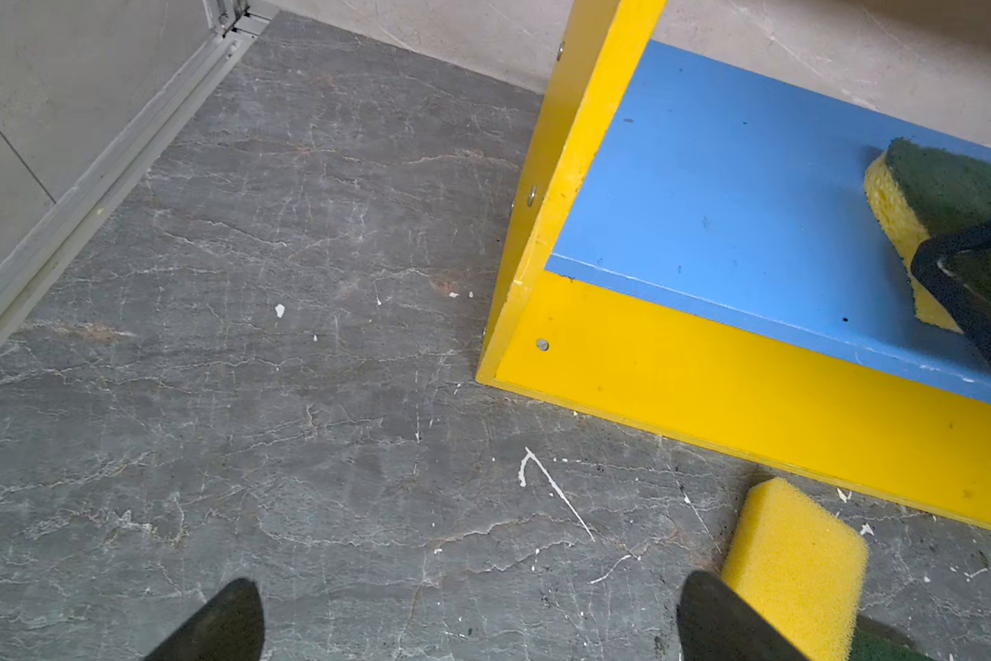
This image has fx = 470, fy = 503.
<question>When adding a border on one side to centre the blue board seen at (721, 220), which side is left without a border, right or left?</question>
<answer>left</answer>
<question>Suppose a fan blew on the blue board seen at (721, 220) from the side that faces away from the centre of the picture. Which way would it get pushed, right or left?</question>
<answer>left</answer>
